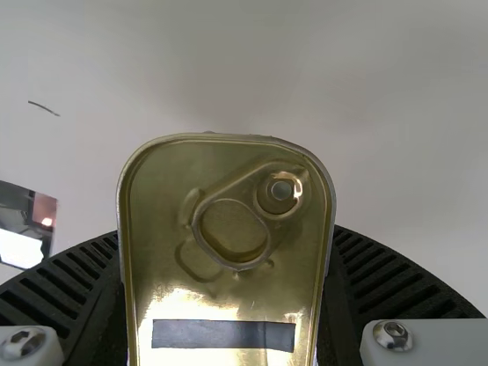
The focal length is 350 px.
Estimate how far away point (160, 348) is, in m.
0.093
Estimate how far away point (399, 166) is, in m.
0.204
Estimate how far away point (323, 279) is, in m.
0.091
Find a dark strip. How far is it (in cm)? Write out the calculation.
Position in the image: (222, 334)
Endpoints: (152, 332), (294, 337)
Size in the image = √((294 - 152)² + (337 - 332)²) = 142 px
True size ≈ 3.8 cm
Distance = focal length · true size / size in the image = 350 · 3.8 / 142 = 9.4 cm
